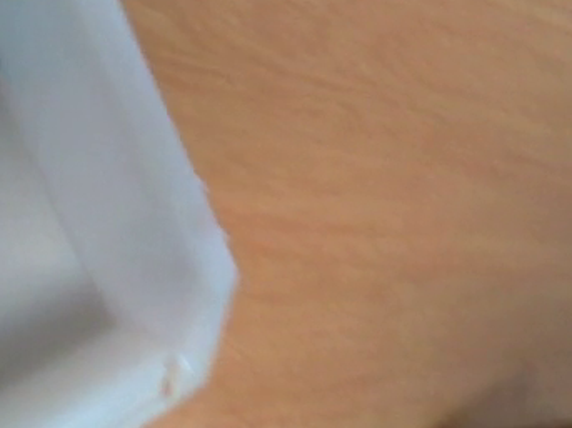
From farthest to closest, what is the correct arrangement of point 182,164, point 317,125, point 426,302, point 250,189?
point 426,302, point 317,125, point 250,189, point 182,164

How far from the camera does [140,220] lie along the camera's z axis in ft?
0.557

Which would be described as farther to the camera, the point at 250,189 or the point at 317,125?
the point at 317,125

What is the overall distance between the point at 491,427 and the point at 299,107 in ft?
0.640

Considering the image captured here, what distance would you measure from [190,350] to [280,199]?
0.323 ft

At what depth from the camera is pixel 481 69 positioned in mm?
352

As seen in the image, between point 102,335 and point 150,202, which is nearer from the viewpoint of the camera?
point 150,202

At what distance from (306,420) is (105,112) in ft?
0.544

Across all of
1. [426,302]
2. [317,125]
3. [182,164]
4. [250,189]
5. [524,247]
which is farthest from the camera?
[524,247]

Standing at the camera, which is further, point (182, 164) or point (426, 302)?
point (426, 302)

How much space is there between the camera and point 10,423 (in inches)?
6.84

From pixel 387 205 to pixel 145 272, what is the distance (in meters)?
0.151

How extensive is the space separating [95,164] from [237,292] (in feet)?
0.314

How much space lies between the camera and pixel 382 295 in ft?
0.980

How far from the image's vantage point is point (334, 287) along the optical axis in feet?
0.927

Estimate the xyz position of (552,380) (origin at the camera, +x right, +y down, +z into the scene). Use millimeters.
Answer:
(151, 95, 371)

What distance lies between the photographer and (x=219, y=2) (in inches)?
10.23

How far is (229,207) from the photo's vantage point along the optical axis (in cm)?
25.5

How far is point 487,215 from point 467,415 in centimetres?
10.3

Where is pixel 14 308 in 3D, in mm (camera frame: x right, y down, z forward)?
(-87, 30, 201)

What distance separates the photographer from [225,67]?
0.259m

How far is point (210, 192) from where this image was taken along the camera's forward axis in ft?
0.822

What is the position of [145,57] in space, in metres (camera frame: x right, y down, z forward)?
(-0.051, -0.056, 0.239)
